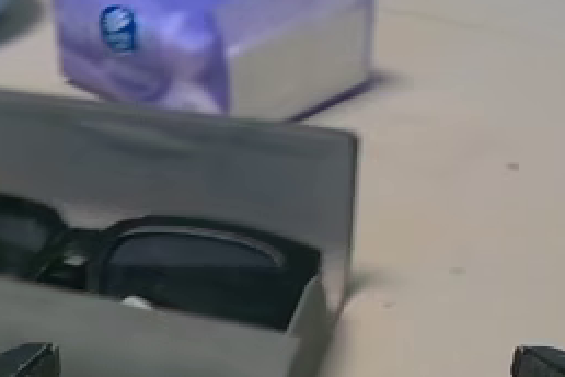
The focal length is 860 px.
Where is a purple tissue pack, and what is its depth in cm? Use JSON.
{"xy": [176, 18], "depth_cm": 34.9}
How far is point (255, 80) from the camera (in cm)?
35.3
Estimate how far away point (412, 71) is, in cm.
43.0
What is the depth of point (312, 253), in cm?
24.7
